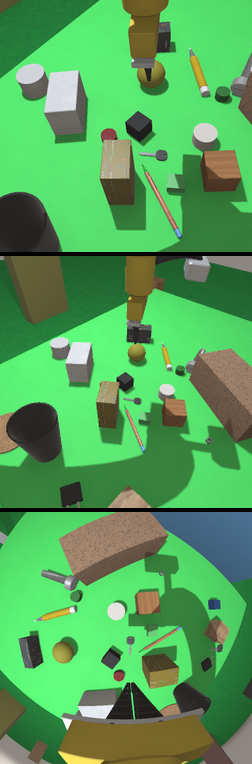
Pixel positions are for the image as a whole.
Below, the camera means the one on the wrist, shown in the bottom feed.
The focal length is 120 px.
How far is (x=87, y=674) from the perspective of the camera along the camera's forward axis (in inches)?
12.96

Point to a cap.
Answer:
(118, 675)

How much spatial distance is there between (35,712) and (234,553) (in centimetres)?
261.2

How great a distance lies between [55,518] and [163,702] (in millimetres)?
728

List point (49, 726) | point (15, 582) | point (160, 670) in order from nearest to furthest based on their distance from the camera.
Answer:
point (160, 670) → point (15, 582) → point (49, 726)

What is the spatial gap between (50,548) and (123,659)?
0.395 metres

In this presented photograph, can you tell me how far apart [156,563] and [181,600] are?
4.77 inches

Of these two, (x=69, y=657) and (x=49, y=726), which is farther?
(x=49, y=726)

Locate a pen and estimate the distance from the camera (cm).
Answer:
(161, 639), 31.2 cm

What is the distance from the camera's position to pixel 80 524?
242 mm

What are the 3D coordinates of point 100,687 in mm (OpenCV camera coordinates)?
(-74, 145, 338)

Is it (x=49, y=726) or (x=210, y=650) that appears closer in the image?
(x=210, y=650)

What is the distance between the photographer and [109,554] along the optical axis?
186mm

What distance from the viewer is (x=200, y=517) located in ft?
0.740

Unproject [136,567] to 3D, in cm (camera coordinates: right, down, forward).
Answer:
(2.7, -18.0, 28.0)

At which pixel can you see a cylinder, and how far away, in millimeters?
(116, 611), 274 millimeters

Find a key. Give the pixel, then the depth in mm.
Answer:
(130, 642), 313 mm

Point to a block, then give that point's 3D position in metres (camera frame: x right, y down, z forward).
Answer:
(110, 658), at (-0.035, 0.050, 0.288)

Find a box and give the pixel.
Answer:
[160, 670]

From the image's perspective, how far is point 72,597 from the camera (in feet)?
0.885

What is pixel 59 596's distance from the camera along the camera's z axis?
28.5 cm

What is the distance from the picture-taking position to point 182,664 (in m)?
0.338

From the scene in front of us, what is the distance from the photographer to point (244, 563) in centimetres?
27.3
